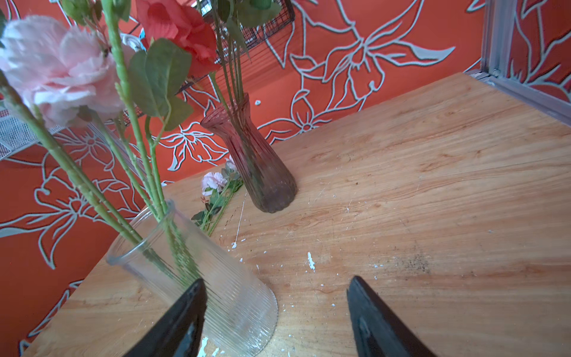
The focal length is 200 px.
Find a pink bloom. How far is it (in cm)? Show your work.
Position in the image: (213, 180)
Edge pixels: (201, 184), (226, 184)
Size in pixels = 226 - 201 = 25 px
True size ≈ 7.4 cm
Depth = focal length * true size / size in pixels = 200 * 7.4 / 25 = 59.2 cm
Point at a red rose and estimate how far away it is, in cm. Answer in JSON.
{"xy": [169, 20], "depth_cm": 17.9}
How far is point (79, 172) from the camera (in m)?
0.136
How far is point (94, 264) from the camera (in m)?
0.681
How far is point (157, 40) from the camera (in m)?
0.168
